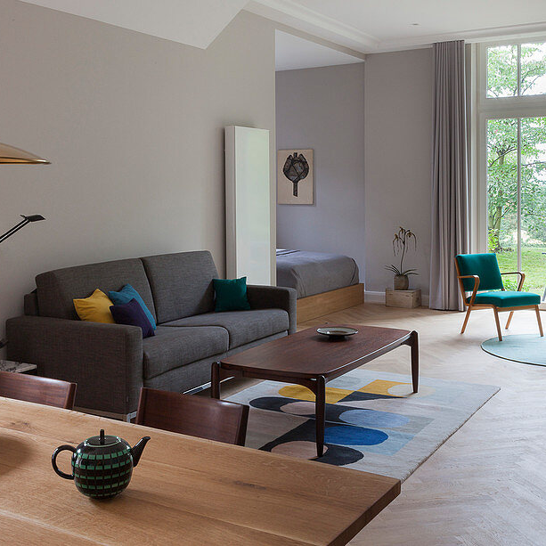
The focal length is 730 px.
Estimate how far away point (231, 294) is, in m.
5.656
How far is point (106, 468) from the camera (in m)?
1.512
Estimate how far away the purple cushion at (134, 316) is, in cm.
452.0
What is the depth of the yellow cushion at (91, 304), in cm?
446.1
